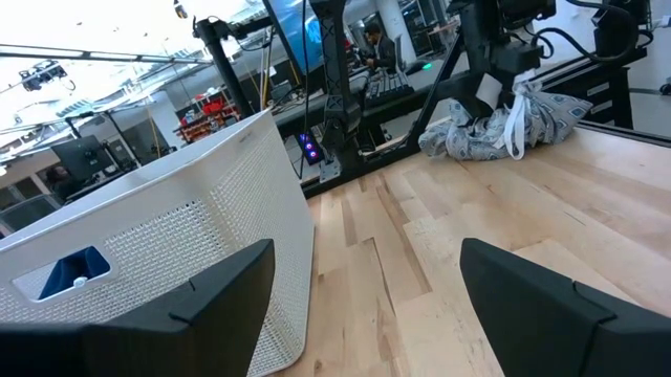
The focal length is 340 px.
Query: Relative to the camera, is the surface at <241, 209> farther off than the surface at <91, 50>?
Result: no
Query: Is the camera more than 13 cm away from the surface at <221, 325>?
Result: no
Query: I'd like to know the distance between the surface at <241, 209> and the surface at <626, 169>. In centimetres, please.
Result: 43.6 cm
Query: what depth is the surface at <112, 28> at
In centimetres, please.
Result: 424.5 cm
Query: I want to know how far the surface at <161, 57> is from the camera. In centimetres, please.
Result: 455.0 cm
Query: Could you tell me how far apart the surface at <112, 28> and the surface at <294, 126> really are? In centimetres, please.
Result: 453.7 cm
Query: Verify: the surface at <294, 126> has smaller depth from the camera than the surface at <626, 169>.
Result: no
